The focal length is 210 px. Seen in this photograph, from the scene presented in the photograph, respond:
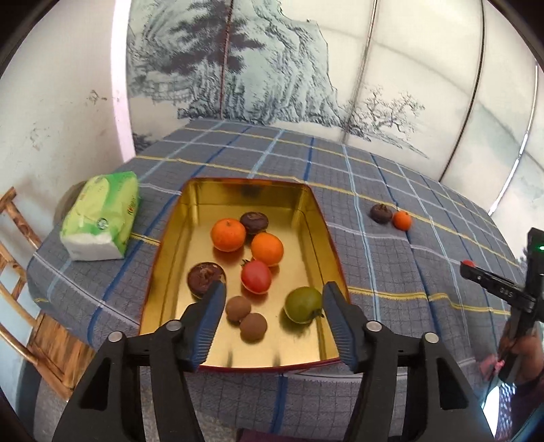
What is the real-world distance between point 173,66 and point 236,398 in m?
0.969

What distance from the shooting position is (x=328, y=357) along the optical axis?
0.173 metres

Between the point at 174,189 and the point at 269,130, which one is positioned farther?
the point at 269,130

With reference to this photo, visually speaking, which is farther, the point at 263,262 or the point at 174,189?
the point at 174,189

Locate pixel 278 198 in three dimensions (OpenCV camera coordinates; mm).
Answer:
(8, -48, 311)

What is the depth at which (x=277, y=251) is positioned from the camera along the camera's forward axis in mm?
229

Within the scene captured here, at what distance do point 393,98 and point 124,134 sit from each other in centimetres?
121.2

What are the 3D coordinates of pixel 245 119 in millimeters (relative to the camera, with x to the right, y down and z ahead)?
(-106, -433, 730)

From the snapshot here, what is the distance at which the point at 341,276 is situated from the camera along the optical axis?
0.190 meters

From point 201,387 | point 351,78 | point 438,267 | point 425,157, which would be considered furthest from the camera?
point 425,157

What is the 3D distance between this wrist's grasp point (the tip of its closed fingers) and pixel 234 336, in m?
0.090

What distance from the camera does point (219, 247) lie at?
235mm

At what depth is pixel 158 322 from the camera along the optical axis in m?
0.165

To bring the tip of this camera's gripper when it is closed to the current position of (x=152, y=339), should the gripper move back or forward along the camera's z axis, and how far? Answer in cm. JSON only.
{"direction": "back", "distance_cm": 7.1}

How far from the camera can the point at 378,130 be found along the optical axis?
67.0 centimetres

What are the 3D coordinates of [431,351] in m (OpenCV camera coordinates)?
(0.056, 0.042, 0.048)

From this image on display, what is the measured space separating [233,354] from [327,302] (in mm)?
123

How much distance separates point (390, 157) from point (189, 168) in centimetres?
74.9

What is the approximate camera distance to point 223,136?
1.752ft

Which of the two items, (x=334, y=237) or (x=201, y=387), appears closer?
(x=201, y=387)

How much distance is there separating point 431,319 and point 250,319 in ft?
0.783

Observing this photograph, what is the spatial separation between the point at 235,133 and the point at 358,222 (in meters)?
0.435

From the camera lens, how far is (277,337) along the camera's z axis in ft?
0.608

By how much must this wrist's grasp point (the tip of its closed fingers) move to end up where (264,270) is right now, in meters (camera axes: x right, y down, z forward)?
(-0.008, 0.005, 0.076)

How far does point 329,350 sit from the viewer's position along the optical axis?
7.02 inches

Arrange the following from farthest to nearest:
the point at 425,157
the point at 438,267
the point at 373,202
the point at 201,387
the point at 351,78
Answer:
the point at 425,157 > the point at 351,78 > the point at 373,202 > the point at 438,267 > the point at 201,387

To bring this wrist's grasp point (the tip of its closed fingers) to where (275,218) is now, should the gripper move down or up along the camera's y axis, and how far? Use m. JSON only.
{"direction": "up", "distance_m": 0.052}
